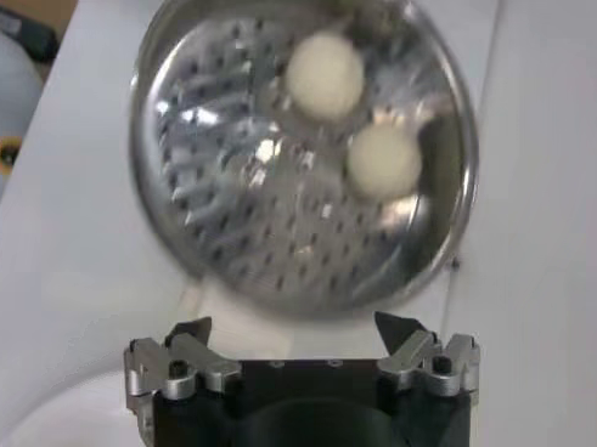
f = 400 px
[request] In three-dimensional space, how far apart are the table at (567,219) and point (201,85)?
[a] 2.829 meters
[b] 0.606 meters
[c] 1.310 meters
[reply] b
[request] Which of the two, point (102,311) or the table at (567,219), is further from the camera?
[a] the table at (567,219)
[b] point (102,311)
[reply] a
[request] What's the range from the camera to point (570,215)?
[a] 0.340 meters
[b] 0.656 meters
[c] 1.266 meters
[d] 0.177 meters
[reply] b
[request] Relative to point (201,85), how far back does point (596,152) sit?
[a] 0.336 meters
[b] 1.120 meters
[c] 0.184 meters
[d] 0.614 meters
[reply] a
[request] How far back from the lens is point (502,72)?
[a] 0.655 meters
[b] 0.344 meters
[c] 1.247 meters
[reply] a
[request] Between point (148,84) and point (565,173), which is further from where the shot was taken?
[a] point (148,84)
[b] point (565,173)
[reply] b
